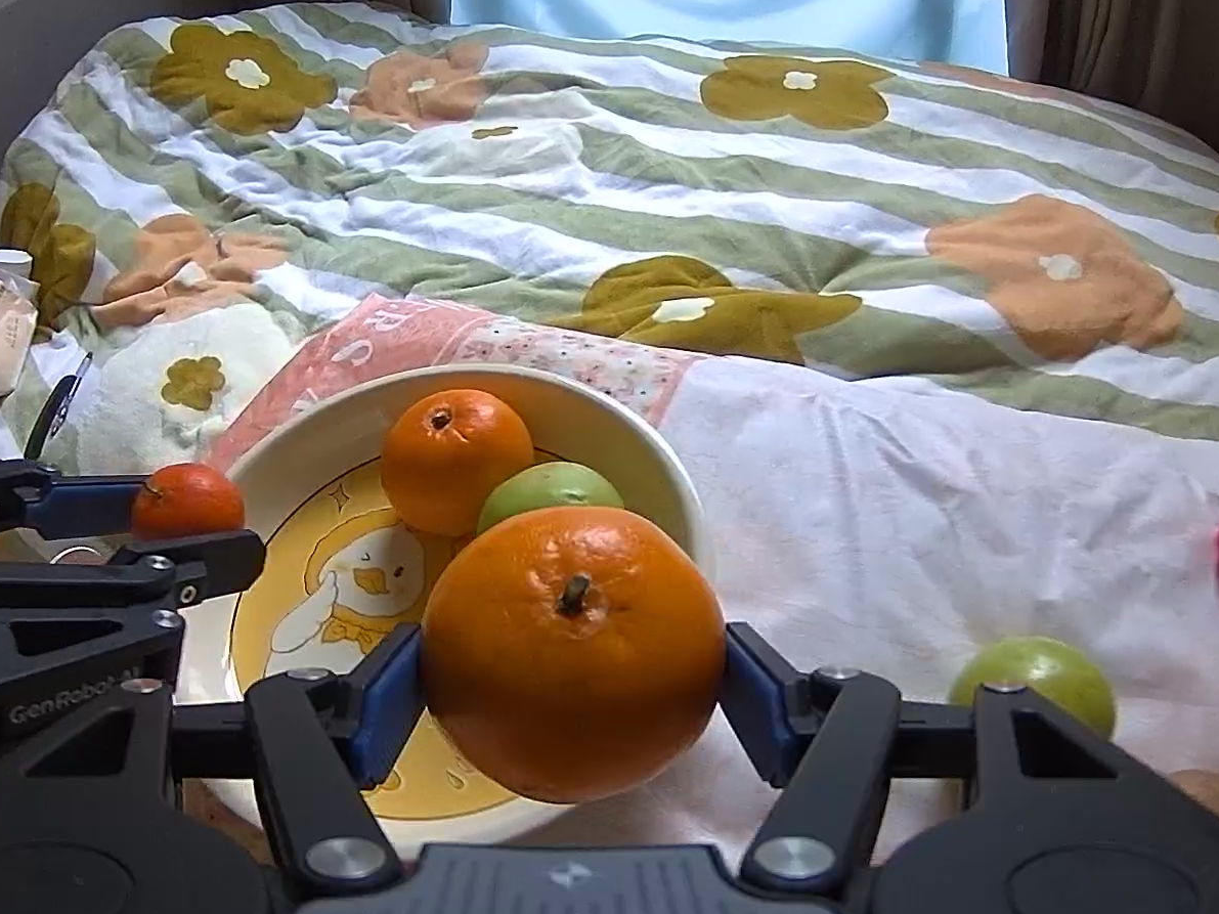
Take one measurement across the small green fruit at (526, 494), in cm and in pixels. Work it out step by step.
Actual size ≈ 4.0 cm
Edge pixels: (484, 503), (606, 480)
Apparent size = √((606 - 484)² + (503 - 480)²) = 124 px
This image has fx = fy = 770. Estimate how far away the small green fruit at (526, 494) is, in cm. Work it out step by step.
Depth = focal length · actual size / apparent size = 770 · 4.0 / 124 = 24.8 cm
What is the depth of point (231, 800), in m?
0.190
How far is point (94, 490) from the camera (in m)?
0.196
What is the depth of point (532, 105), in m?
0.975
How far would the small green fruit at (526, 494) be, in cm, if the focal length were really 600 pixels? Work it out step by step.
Depth = focal length · actual size / apparent size = 600 · 4.0 / 124 = 19.4 cm
